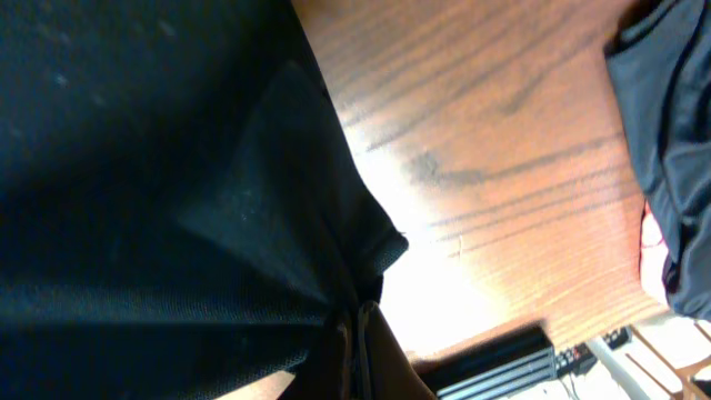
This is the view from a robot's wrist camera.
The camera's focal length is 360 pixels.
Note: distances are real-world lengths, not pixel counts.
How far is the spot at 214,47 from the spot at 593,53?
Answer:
0.173 m
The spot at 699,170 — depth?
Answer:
0.203 m
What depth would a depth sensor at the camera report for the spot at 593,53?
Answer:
0.172 m
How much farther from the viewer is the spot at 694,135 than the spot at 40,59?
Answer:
0.056 m
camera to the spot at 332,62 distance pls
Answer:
0.153 m
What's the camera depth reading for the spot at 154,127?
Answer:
0.154 m
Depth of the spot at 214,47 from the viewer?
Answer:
0.140 m
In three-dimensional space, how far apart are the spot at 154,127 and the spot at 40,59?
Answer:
0.043 m
